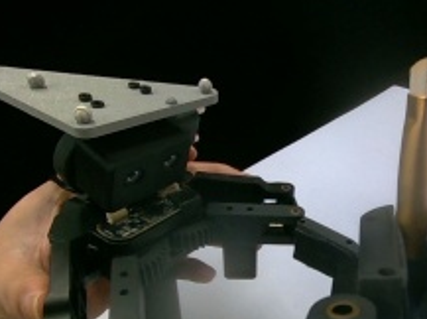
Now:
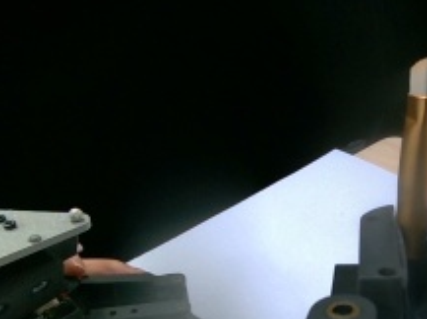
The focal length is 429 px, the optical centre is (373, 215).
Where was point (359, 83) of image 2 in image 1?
[409, 28]
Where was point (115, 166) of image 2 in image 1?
hidden
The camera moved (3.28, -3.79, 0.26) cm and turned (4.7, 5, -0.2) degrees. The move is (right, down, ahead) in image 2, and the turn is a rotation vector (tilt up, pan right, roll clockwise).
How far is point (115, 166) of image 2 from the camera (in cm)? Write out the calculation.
Match in image 1: hidden, so can't triangulate
Depth by eye: about 77.1 cm
